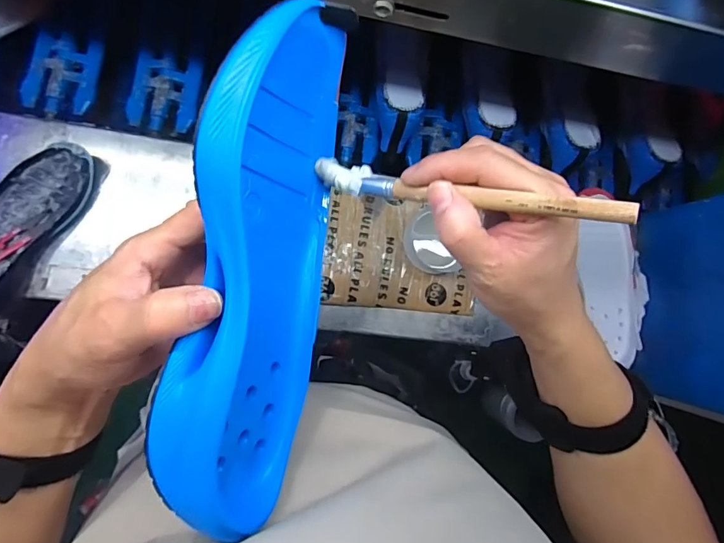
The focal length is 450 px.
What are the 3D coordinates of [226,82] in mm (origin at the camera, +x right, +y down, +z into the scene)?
(-62, -88, 205)

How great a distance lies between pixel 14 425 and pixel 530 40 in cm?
79.5

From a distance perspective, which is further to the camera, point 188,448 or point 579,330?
point 579,330

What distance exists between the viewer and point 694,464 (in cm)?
112.1

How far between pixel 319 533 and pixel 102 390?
157 mm

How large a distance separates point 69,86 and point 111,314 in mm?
606

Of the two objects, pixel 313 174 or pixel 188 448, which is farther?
pixel 313 174

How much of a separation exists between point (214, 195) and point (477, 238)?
0.433ft

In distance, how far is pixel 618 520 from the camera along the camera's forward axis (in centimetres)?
31.0

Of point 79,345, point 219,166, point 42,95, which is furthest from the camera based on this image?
point 42,95

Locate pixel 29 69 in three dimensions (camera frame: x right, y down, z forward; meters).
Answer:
(-0.487, -0.298, 0.664)

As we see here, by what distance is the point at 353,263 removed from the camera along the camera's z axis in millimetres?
659

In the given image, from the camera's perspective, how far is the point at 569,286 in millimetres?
251

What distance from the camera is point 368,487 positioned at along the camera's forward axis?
27.1cm

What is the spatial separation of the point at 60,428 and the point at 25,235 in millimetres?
443

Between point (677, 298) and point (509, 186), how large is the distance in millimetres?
602

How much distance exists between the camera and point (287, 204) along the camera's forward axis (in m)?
0.271

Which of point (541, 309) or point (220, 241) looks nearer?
point (220, 241)

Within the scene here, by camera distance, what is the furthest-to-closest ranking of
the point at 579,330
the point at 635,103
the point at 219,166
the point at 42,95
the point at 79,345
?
the point at 635,103
the point at 42,95
the point at 579,330
the point at 79,345
the point at 219,166

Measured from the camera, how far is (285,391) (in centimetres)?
28.1

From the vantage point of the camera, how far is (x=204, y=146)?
212 millimetres

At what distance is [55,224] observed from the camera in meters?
0.609

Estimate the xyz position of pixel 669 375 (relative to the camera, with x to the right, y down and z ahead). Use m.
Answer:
(0.472, 0.158, 0.681)
